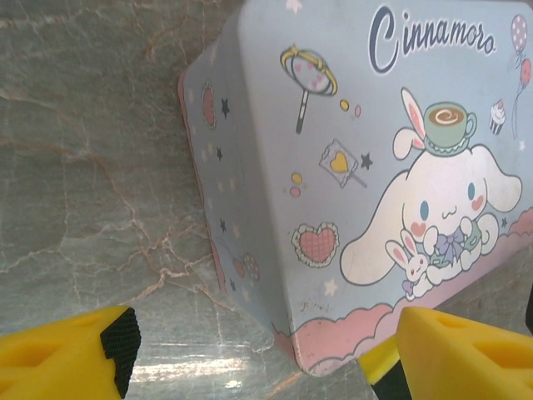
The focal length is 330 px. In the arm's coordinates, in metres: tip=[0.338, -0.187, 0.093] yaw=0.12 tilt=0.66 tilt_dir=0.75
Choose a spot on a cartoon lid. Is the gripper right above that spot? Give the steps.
Cartoon lid: pixel (350, 167)
Spot straight below the gripper: (181, 260)
Offset right in the image ≈ 0.037 m
Offset up in the image ≈ 0.044 m
Image right, in the arm's axes = (cos(yaw), sin(yaw)) = (cos(0.12), sin(0.12)) = (0.993, 0.120)
Image up, in the arm's axes = (-sin(yaw), cos(yaw)) = (-0.120, 0.993)
Move = offset right × image right + offset up × image up = 0.037 × (0.993, 0.120) + 0.044 × (-0.120, 0.993) = (0.031, 0.048) m
New position = tip + move = (0.338, -0.187) + (0.031, 0.048) = (0.369, -0.139) m
Length of the move = √(0.031² + 0.048²) = 0.057 m
Lined up (within 0.02 m)? 0.057 ≥ 0.02, so no
